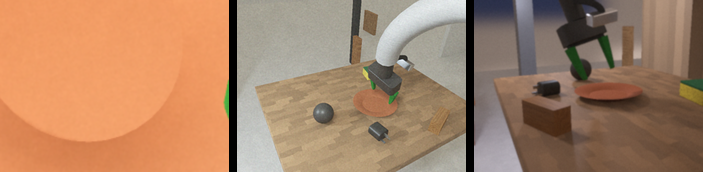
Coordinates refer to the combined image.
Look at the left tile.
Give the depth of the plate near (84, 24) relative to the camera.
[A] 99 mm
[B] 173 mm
[B]
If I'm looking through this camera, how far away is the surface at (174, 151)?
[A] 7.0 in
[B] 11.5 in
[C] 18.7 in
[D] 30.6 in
[A]
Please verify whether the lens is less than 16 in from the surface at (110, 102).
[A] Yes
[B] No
[A]
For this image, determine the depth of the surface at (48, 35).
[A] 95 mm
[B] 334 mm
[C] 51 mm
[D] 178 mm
[D]
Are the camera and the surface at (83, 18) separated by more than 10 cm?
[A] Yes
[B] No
[A]
